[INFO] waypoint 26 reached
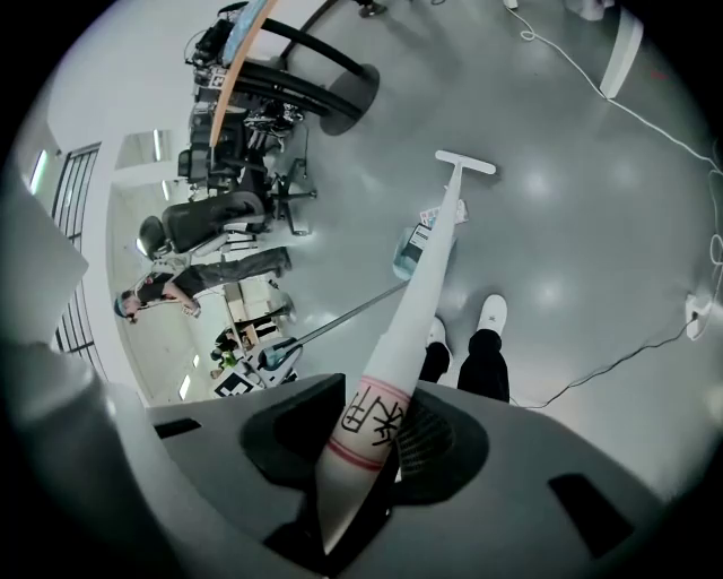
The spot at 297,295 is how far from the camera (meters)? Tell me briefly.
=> 1.84 metres.
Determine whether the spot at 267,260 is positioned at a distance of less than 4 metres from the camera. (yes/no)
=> yes
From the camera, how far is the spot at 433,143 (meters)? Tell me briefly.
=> Approximately 0.59 metres.
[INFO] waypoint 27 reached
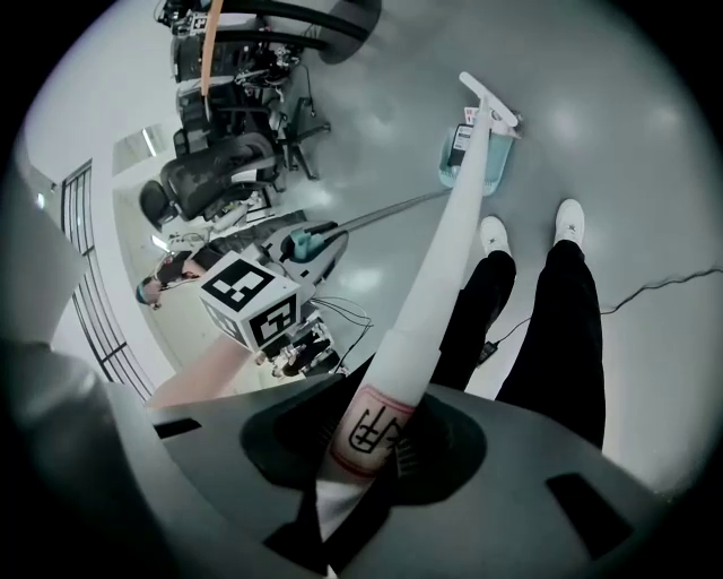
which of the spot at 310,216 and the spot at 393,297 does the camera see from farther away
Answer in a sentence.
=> I think the spot at 310,216.
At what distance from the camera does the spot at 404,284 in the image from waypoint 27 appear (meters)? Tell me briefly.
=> Looks like 1.10 metres.
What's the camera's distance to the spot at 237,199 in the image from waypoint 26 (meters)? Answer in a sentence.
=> I'd estimate 0.87 metres.
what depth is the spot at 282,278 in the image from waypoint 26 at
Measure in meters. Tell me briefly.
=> Depth: 2.04 metres.
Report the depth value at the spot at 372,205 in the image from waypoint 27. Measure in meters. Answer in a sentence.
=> It's 0.99 metres away.
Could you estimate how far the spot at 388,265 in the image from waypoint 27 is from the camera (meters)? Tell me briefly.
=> Roughly 1.13 metres from the viewpoint.
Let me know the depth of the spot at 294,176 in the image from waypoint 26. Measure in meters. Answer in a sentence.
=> The camera is 1.39 metres from the spot at 294,176 in the image from waypoint 26.
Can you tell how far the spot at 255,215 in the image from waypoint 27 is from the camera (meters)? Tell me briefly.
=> 2.43 metres, roughly.
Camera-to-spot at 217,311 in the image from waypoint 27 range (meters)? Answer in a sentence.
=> It's about 0.12 metres away.
